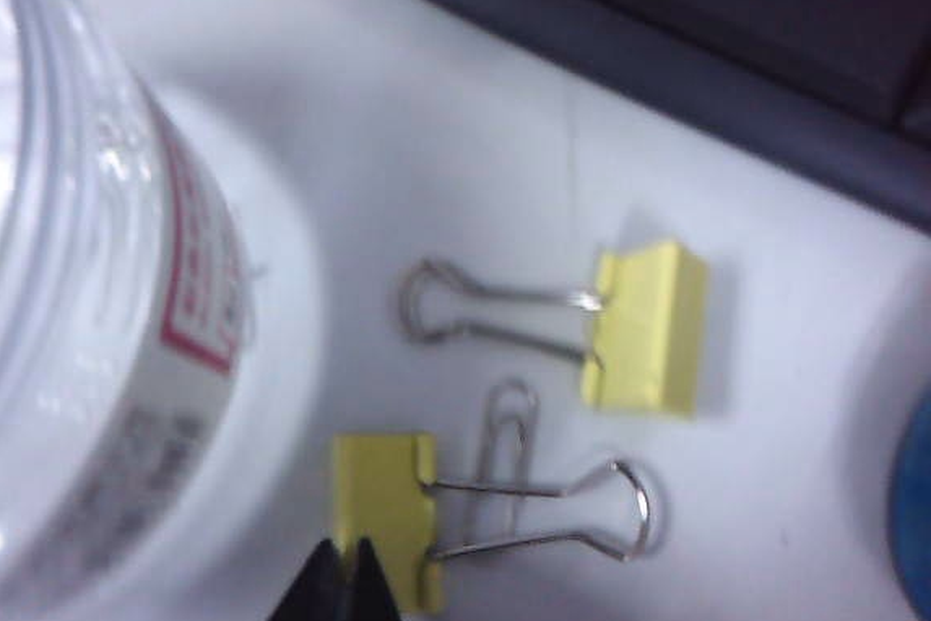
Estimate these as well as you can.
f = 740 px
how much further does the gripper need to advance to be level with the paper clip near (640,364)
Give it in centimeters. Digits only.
2.5

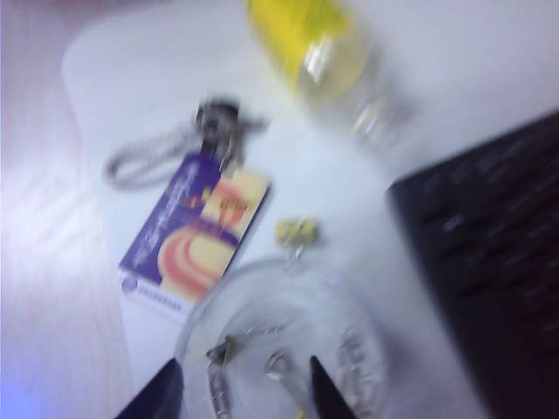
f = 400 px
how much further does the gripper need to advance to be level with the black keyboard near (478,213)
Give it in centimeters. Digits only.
14.3

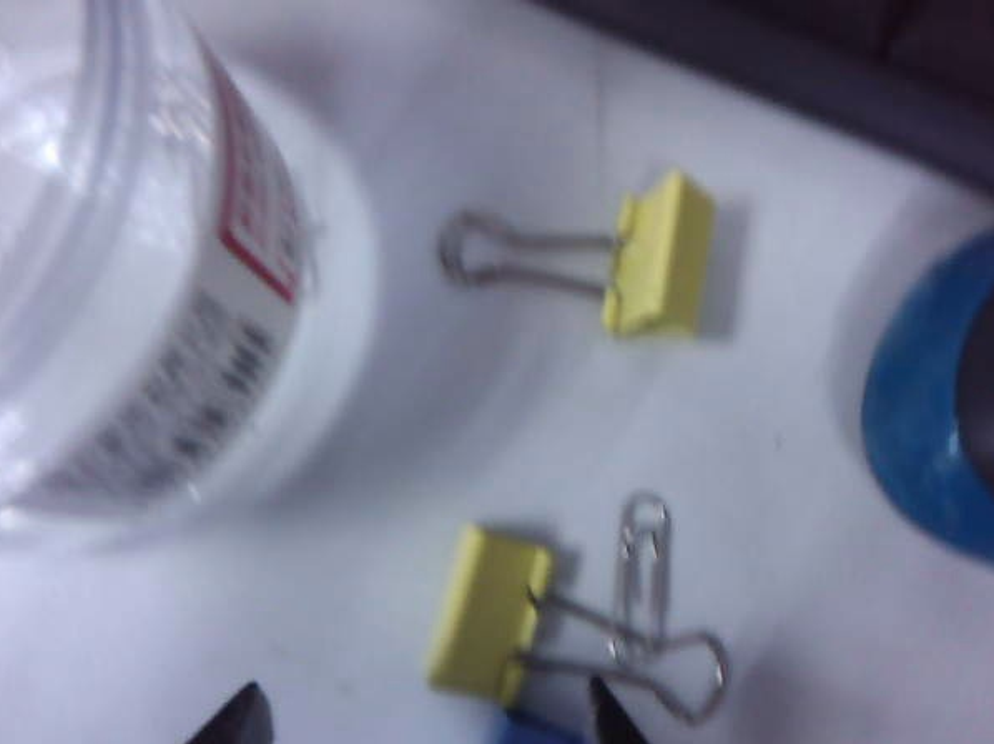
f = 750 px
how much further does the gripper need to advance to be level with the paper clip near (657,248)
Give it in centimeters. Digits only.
6.0

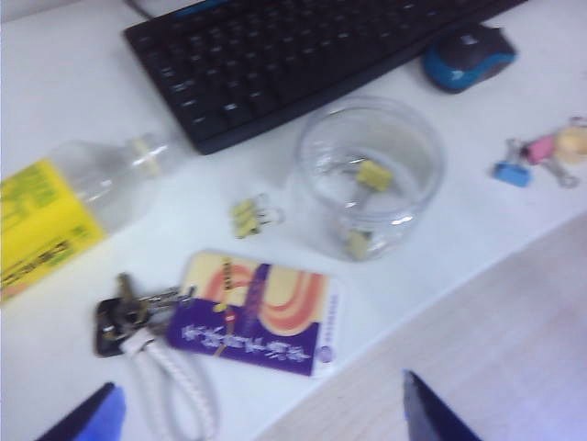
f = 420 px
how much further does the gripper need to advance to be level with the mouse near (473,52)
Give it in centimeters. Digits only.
32.9

